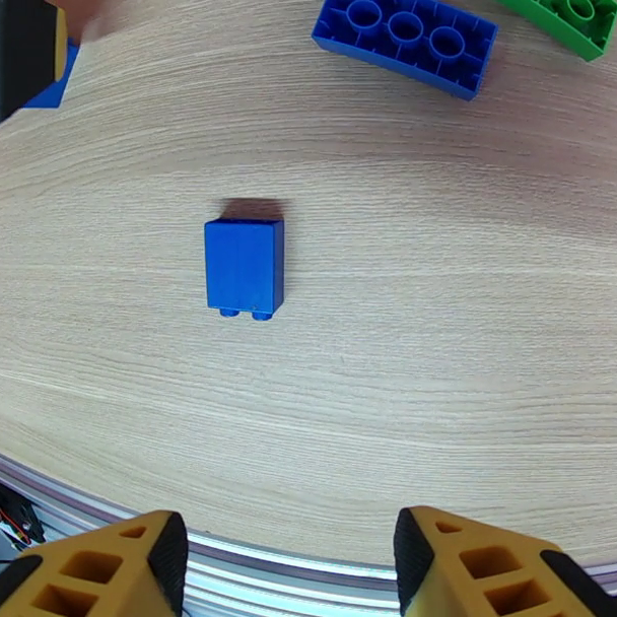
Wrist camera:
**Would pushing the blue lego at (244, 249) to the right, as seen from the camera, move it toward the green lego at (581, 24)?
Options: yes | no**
yes

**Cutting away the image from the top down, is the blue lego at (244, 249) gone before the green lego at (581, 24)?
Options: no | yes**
no

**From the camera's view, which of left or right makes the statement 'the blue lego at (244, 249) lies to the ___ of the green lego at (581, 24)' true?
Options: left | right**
left

